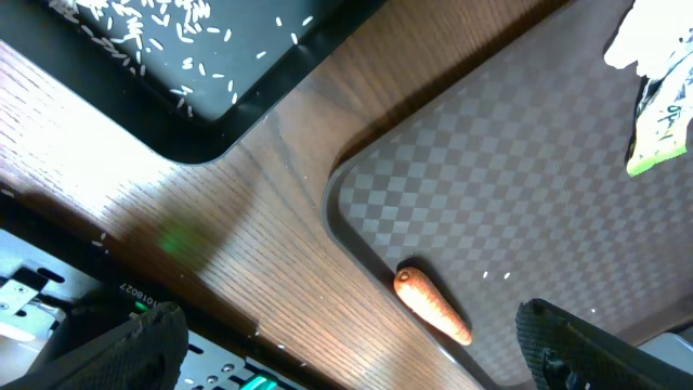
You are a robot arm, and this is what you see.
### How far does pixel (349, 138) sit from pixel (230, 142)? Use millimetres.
They're about 77 mm apart.

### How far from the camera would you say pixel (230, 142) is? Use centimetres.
About 19.5 cm.

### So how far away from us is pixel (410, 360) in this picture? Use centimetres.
I'd say 37.5 cm.

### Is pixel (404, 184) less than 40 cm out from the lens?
Yes.

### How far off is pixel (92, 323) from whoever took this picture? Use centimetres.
The camera is 23.2 cm from pixel (92, 323).

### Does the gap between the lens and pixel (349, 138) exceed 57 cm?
No.

